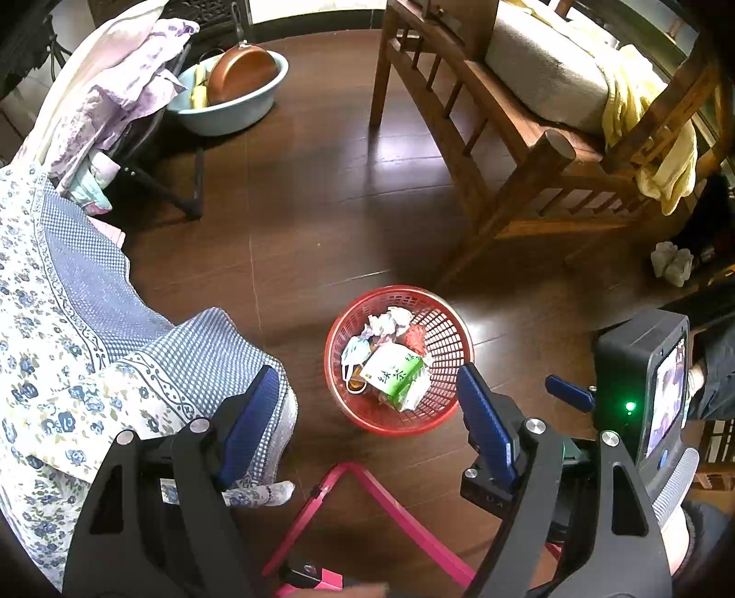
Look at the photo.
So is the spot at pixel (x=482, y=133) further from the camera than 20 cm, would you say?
Yep.
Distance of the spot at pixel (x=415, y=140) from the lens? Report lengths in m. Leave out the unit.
0.723
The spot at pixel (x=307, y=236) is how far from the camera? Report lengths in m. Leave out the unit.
0.609
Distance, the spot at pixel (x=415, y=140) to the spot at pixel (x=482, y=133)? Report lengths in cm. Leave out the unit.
49.3
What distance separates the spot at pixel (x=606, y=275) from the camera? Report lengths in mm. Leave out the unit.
659
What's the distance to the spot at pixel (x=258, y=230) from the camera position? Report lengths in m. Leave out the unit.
0.604
